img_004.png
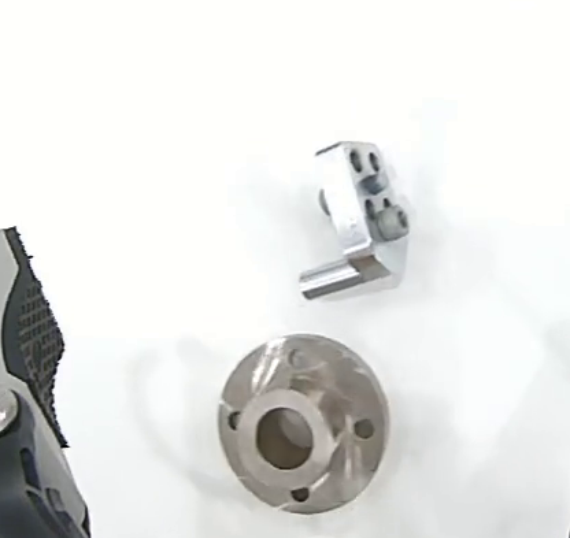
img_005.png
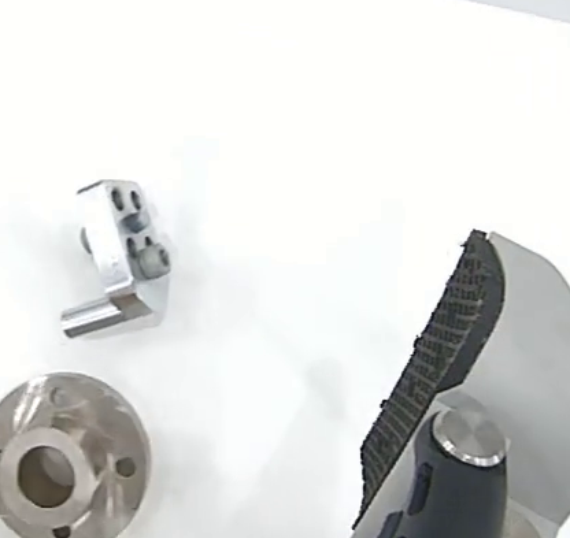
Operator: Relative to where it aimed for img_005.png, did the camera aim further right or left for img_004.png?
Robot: left
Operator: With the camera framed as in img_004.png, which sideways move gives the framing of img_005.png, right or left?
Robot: right
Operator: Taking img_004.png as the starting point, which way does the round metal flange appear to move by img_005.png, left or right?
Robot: left
